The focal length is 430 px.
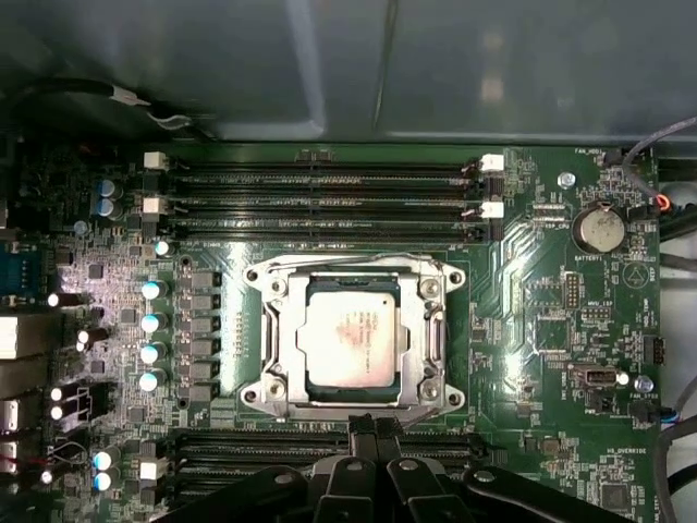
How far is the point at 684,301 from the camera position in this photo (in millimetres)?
214

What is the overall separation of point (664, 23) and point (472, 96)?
0.192 ft

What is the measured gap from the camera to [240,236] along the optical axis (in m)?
0.20

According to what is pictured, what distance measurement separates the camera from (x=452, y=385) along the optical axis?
7.82 inches

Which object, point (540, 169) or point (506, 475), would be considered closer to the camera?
point (506, 475)

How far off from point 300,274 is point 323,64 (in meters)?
0.09

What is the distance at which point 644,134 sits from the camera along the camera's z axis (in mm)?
192

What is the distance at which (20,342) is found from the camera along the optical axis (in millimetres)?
175

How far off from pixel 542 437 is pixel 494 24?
173mm

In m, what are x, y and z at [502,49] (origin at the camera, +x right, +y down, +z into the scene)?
(0.045, -0.064, 0.125)

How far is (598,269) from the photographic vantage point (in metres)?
0.20

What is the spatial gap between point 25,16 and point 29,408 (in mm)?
161

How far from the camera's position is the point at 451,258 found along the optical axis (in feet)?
0.66

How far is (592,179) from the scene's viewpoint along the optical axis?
0.660 ft

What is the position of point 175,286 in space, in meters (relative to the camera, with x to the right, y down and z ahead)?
(-0.081, 0.009, 0.202)

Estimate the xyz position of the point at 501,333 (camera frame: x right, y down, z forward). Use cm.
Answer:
(7.1, 3.1, 19.9)

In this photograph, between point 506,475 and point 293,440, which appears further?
point 293,440

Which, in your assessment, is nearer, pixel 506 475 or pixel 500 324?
pixel 506 475

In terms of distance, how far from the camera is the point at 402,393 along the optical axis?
0.627 feet

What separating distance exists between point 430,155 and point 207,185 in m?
0.10
